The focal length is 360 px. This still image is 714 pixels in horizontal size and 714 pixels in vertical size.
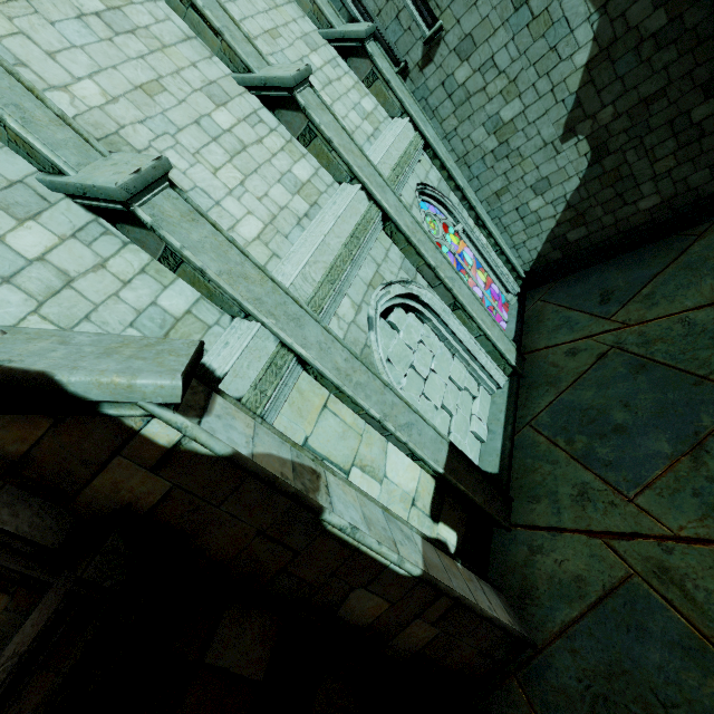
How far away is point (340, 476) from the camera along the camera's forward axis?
412 cm

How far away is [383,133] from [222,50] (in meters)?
3.31

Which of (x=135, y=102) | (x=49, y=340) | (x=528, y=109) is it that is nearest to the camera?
(x=49, y=340)

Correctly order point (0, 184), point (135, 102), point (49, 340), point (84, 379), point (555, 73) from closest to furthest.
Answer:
point (84, 379) → point (49, 340) → point (0, 184) → point (135, 102) → point (555, 73)

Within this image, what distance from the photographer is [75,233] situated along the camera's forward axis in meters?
3.44

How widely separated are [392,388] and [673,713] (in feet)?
14.8

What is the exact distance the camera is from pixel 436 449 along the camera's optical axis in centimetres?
538

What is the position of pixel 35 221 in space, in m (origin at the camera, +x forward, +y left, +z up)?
(3.26, 2.94, 1.24)

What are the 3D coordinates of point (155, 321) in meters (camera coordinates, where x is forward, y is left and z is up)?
(3.64, 2.05, 0.36)

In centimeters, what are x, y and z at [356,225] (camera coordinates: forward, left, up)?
(565, 1, 208)

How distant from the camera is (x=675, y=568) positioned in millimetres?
4430

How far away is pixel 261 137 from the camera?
5363mm

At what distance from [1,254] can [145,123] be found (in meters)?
2.31

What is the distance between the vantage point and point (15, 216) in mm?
3182

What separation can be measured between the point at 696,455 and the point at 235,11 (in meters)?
9.79

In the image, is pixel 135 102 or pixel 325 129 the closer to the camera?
pixel 135 102

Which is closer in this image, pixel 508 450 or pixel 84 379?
pixel 84 379

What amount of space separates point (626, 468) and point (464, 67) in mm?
8130

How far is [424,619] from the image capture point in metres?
4.18

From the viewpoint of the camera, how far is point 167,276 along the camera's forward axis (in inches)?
152

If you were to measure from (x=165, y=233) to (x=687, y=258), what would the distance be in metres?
9.24

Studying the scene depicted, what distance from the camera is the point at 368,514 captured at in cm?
398

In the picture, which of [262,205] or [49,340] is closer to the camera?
[49,340]
